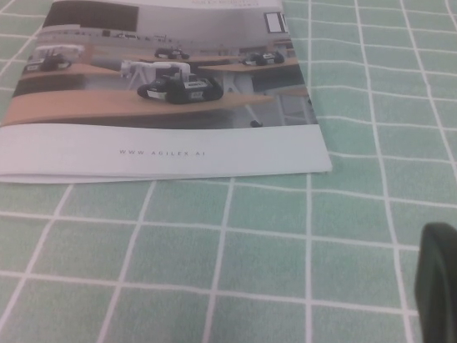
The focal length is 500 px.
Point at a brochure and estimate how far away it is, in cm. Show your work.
Location: (150, 81)
Edges: (19, 81), (301, 73)
Size in the image = √((301 − 19)² + (81 − 73)²) = 282 px
Physical size ≈ 20.8 cm
Depth = focal length × physical size / size in the image = 500 × 20.8 / 282 = 36.9 cm
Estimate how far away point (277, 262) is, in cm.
26.6
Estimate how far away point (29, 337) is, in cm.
23.1
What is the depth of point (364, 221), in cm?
29.0
